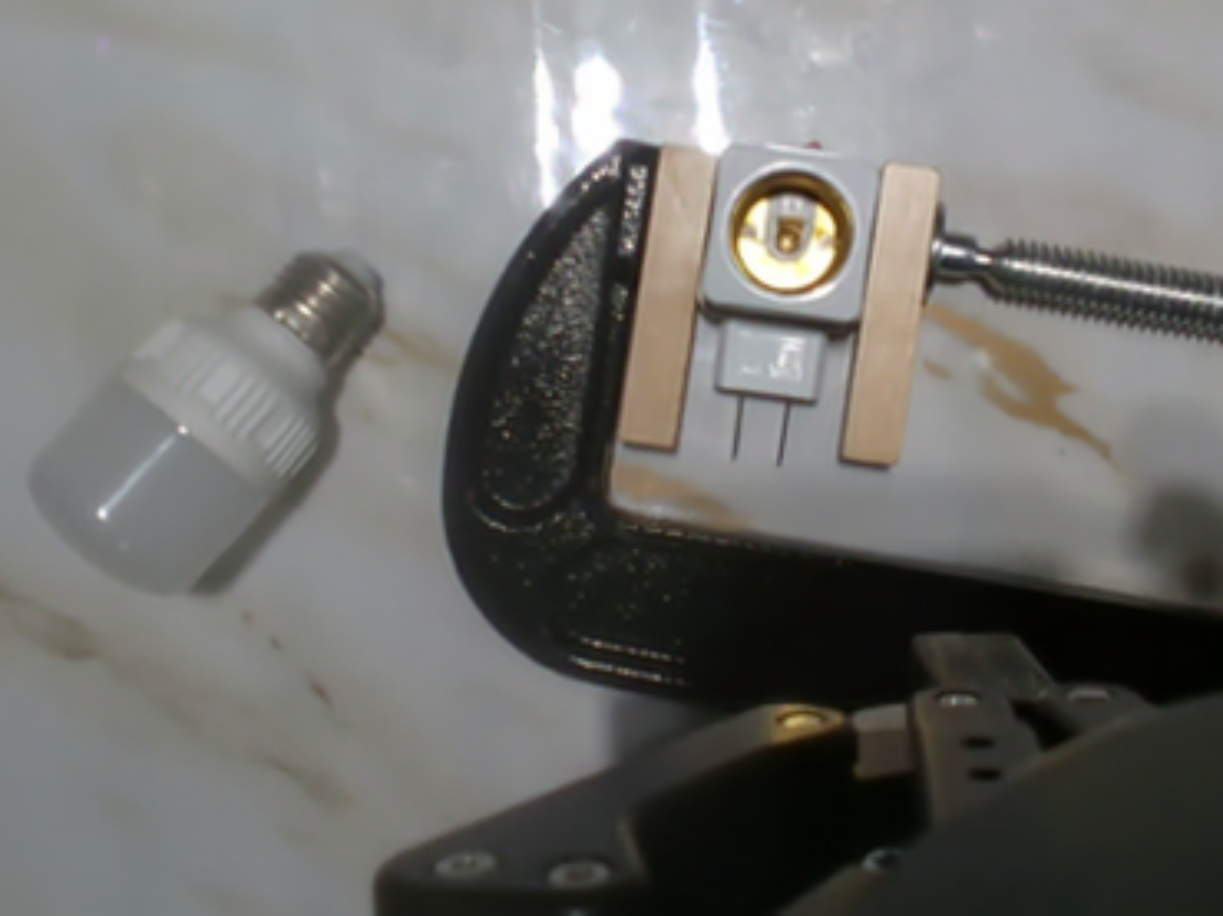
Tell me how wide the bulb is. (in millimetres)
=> 47 millimetres
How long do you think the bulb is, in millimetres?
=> 97 millimetres
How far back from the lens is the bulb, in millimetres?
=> 347 millimetres
